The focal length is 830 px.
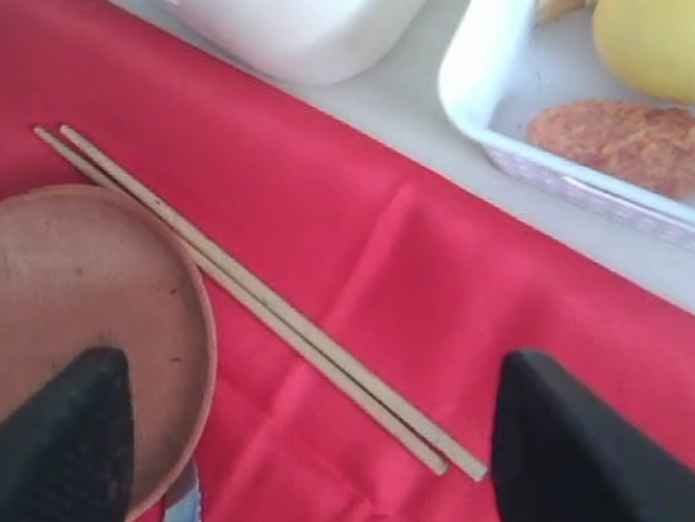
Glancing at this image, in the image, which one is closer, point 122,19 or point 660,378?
point 660,378

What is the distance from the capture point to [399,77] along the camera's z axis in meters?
0.354

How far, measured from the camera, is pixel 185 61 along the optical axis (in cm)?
36.6

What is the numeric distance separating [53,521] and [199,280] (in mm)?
256

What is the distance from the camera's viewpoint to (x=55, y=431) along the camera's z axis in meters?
0.092

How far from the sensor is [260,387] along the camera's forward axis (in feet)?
1.147

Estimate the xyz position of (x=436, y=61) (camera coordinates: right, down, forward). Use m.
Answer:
(0.038, -0.085, 0.351)

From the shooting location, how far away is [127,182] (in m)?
0.367

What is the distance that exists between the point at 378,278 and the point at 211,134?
98 millimetres

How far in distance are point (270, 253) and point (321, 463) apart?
0.283 feet

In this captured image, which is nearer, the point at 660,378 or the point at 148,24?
the point at 660,378

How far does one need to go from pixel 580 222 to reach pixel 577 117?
43 millimetres

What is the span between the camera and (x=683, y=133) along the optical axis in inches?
12.04

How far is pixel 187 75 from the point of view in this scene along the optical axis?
14.39 inches

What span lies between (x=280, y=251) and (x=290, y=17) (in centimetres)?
11.1

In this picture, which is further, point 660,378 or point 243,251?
point 243,251

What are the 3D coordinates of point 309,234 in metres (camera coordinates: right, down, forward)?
(-0.016, -0.011, 0.349)

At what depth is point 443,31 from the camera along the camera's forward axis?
13.85 inches

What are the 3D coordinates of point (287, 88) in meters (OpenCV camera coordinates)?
(-0.026, -0.075, 0.360)

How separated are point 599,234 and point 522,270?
0.111 feet

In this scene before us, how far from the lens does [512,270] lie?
32.6 cm
